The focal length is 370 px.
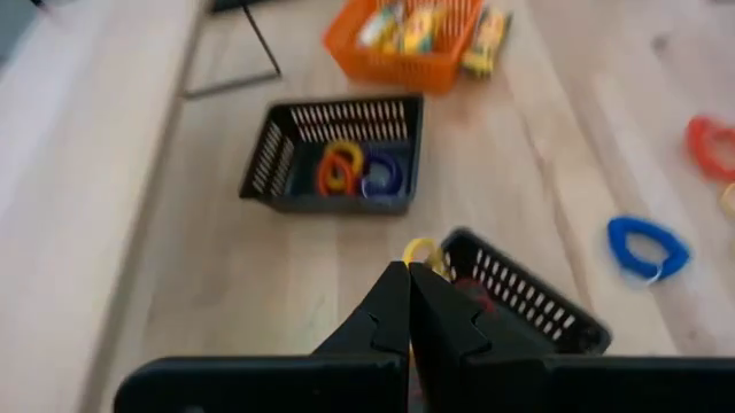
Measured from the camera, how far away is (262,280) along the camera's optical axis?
0.347m

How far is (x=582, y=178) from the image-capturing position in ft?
1.061

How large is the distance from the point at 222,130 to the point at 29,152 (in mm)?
211

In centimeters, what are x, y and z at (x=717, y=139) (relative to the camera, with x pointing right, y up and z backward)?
(28.9, 5.9, -30.7)

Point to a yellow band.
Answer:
(419, 251)

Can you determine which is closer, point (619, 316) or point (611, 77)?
point (619, 316)

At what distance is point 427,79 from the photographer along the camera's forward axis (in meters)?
0.392

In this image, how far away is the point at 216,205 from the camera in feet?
1.323

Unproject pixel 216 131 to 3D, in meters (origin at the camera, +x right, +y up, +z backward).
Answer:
(-0.192, 0.098, -0.463)

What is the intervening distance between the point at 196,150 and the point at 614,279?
1.483 feet

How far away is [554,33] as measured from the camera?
41.3 centimetres

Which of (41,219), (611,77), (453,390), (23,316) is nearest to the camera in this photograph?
(453,390)

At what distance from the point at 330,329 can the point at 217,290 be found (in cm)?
12.1

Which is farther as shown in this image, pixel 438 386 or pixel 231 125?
pixel 231 125

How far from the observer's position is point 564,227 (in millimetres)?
307

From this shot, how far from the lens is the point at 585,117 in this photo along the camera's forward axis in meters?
0.352

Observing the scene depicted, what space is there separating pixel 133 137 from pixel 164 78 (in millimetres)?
56

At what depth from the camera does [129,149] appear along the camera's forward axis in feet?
0.806
